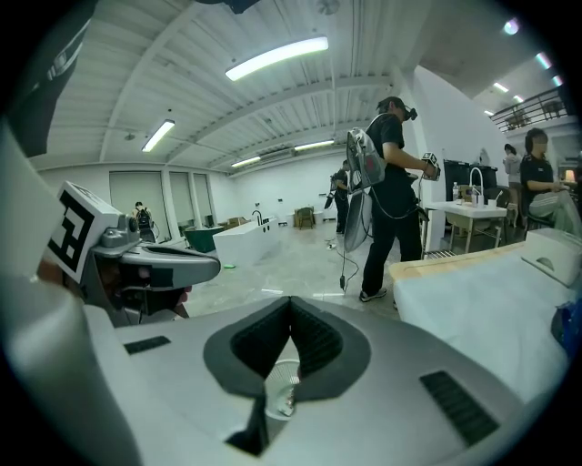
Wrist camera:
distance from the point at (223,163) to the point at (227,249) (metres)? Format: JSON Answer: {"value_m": 3.6}
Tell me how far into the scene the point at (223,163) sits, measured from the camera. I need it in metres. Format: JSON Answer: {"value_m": 4.2}
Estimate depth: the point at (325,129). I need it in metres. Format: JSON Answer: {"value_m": 3.1}
